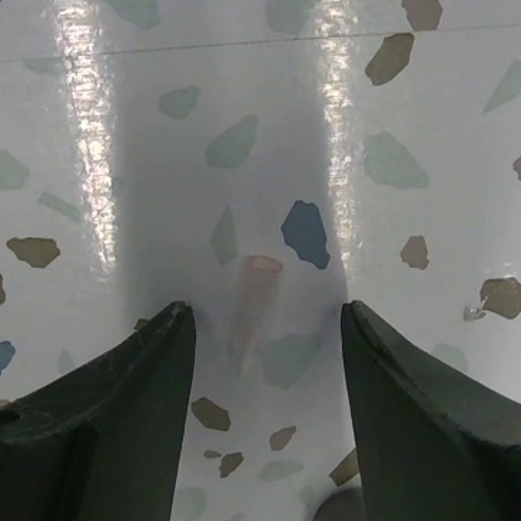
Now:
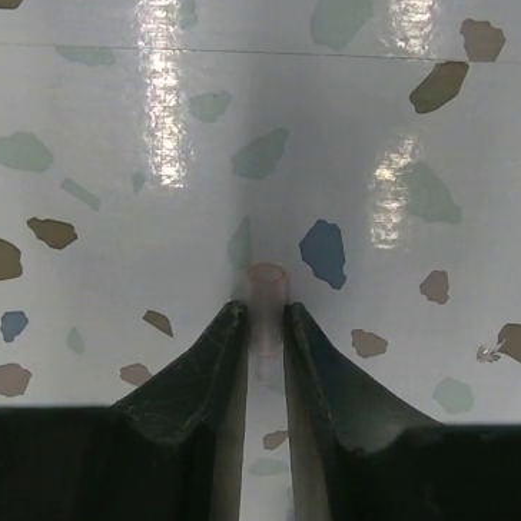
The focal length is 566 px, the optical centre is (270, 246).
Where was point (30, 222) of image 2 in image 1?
[10, 243]
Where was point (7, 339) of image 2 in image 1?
out of view
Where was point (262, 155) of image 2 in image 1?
[235, 144]
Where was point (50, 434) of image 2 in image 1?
on the gripper
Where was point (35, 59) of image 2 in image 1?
[3, 75]
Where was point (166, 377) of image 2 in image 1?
on the gripper
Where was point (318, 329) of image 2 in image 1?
on the gripper
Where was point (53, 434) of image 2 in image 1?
on the gripper
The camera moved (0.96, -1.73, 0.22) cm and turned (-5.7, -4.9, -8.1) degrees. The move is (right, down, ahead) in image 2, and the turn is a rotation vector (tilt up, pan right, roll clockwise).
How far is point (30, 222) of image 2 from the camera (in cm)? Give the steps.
In image 1: (10, 243)
Lens distortion: small
Corrected for the turn = (10, 243) rotated by (5.7, 4.9, 8.1) degrees = (71, 155)
Parallax in y = 155 - 222 = -67 px
Pixels from centre = 155 - 246 = -91 px
Depth = (focal length * move down - pixels from centre * move ahead) / parallax = (566 * (-1.73) - (-91) * 0.22) / (-67) = (-979.18 - (-20.02)) / (-67) = -959.16 / (-67) = 14.3 cm
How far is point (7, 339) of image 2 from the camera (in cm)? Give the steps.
In image 1: out of view, so can't triangulate
Depth ~ 16.0 cm
